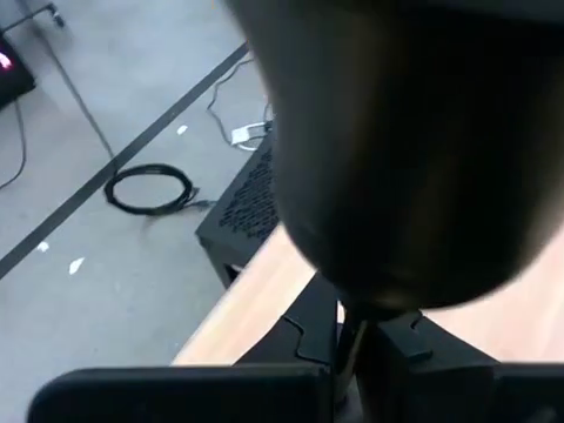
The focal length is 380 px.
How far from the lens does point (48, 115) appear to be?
1817mm

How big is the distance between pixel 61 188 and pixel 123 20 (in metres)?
1.212

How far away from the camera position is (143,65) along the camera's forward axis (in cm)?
196.3

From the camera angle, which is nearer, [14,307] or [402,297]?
[402,297]

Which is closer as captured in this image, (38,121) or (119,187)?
(119,187)

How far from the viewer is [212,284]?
4.018 feet

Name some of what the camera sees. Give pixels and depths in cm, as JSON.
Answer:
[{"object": "candle stick holder", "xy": [414, 176], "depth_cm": 4.9}]

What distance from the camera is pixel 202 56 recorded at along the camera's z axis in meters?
1.953

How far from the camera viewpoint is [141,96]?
5.982 feet

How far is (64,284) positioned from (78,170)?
520mm

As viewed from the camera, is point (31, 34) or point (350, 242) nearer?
point (350, 242)

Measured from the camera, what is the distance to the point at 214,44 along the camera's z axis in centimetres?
200.6

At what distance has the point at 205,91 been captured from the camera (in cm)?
178.1

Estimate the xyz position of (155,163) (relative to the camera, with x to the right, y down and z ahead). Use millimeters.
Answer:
(-503, -190, 1546)

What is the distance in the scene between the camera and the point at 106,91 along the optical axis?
73.78 inches

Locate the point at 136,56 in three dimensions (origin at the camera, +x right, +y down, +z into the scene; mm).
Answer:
(-751, -802, 2009)

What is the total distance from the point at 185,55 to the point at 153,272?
3.995 ft

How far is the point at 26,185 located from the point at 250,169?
1.225 metres
